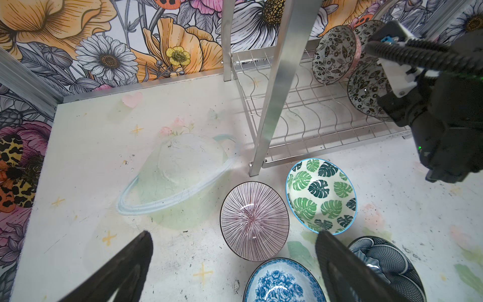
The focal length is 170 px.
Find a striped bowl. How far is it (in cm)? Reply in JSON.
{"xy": [254, 221], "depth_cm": 31.8}
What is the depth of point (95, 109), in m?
0.436
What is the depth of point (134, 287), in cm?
7.9
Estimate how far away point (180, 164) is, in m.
0.376
